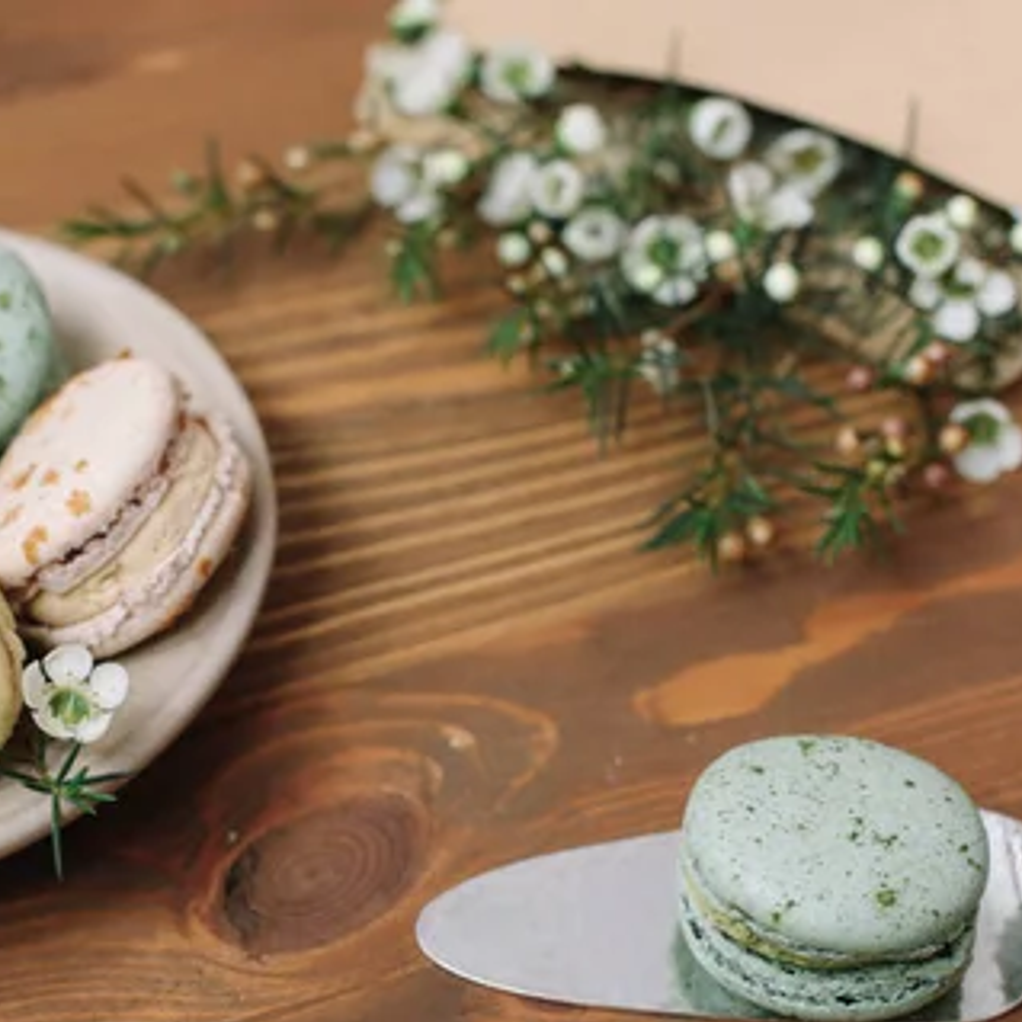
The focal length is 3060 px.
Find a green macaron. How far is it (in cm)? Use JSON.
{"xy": [831, 879], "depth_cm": 41.6}
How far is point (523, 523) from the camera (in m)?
0.516
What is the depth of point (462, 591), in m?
0.505
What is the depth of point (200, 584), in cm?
46.9
